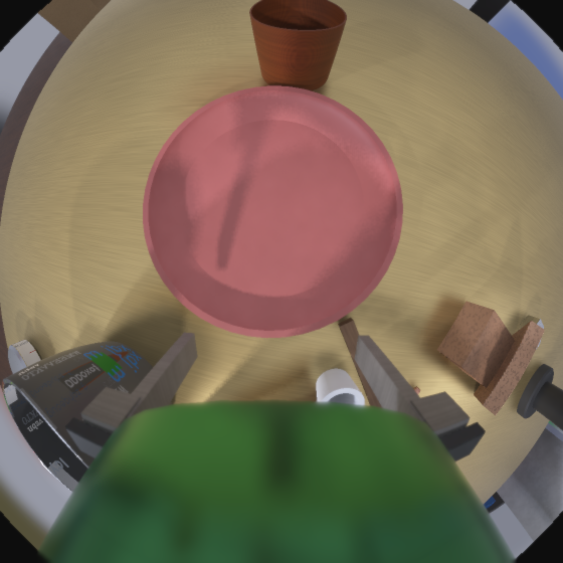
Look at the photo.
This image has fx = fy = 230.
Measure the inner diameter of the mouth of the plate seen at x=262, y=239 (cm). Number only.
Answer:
15.9
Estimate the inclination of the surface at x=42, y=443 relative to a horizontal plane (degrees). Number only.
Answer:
90
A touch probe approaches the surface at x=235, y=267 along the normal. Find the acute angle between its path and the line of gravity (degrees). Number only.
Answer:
0
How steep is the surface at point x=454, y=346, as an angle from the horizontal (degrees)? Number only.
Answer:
90
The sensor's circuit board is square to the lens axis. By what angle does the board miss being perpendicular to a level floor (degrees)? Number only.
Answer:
83
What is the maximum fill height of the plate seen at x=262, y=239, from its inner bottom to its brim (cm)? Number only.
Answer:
1.4
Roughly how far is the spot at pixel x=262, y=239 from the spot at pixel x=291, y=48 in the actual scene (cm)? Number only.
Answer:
12.4
